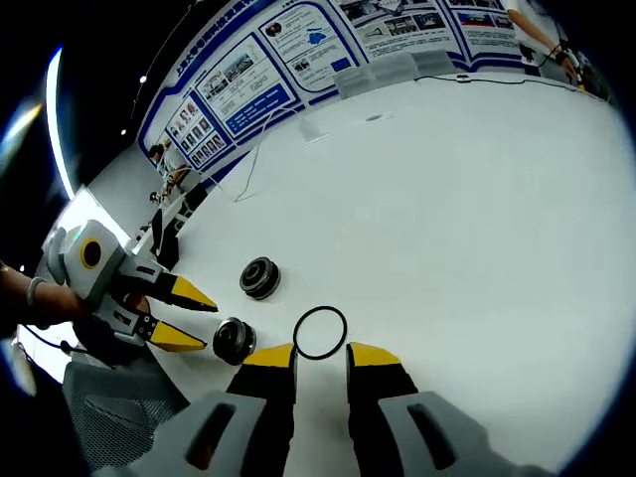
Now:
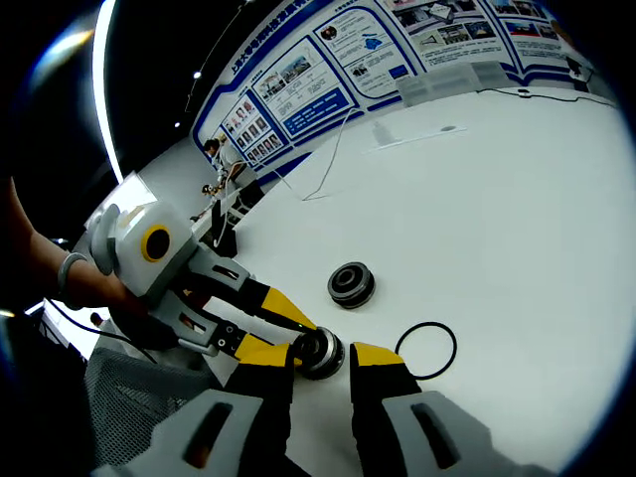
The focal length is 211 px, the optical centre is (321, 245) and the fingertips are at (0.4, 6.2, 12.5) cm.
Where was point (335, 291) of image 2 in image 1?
[244, 285]
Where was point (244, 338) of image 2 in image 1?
[157, 325]
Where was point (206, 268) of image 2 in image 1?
[131, 270]
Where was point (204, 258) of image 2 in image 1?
[130, 262]
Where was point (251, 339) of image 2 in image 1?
[163, 326]
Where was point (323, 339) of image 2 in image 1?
[234, 326]
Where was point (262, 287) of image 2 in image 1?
[172, 277]
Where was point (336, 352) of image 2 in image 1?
[245, 337]
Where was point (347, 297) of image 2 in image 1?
[253, 289]
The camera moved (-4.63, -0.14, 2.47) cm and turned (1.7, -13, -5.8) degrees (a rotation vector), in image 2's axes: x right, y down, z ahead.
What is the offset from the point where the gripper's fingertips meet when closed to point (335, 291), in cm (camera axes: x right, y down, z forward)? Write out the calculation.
Match in image 1: (244, 285)
Lens distortion: too large to triangulate
Depth ~ 18.5 cm
Right of the camera = (x - centre x) * depth / focal length = (335 - 321) * 18.5 / 211 = 1.2 cm
Down from the camera = (y - centre y) * depth / focal length = (291 - 245) * 18.5 / 211 = 4.0 cm
Offset = (right, down, depth) - fingertips = (1.2, 4.0, 18.5) - (0.4, 6.2, 12.5) = (0.8, -2.2, 6.0) cm
Between the fingers? no
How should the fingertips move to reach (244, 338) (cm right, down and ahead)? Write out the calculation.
Match in image 1: (157, 325)
Lens distortion: too large to triangulate
Depth ~ 13.7 cm
Right of the camera ~ -5.7 cm
Down from the camera ~ 6.8 cm
Offset = (right, down, depth) - fingertips = (-5.7, 6.8, 13.7) - (0.4, 6.2, 12.5) = (-6.1, 0.6, 1.2) cm
Between the fingers? no
